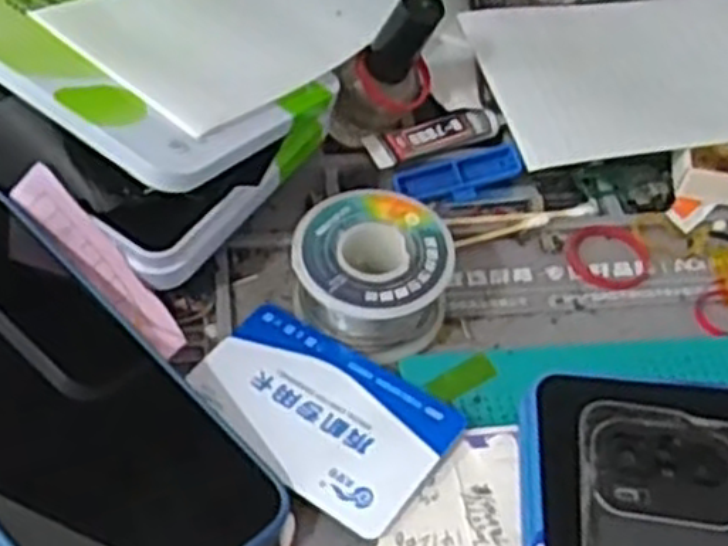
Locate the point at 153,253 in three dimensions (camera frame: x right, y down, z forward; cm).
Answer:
(-6.9, -0.7, 32.7)

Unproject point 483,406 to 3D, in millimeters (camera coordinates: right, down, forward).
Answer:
(39, 44, 331)

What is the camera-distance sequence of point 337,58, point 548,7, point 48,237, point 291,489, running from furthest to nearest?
1. point 548,7
2. point 337,58
3. point 48,237
4. point 291,489

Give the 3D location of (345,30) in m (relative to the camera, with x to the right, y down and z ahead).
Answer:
(-0.007, -0.094, 0.386)

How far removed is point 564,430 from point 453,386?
42 millimetres

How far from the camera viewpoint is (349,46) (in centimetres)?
37.9

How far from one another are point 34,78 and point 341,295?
4.69 inches

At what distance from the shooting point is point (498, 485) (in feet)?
1.02

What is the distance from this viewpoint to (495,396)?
0.33m

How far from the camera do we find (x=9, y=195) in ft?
1.11

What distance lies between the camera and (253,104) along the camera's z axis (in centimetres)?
33.7

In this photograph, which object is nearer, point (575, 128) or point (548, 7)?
point (575, 128)

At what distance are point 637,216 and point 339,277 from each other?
13.4 centimetres

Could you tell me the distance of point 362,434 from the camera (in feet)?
1.04

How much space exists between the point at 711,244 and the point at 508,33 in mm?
116

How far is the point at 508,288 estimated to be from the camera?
1.222 feet

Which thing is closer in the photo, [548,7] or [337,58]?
[337,58]

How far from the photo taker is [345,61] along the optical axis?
0.38 meters

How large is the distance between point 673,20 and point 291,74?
18.5 cm

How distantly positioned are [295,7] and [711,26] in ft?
0.61

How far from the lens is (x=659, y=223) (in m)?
0.39

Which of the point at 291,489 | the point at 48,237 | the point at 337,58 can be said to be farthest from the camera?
the point at 337,58

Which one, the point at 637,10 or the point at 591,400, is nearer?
the point at 591,400
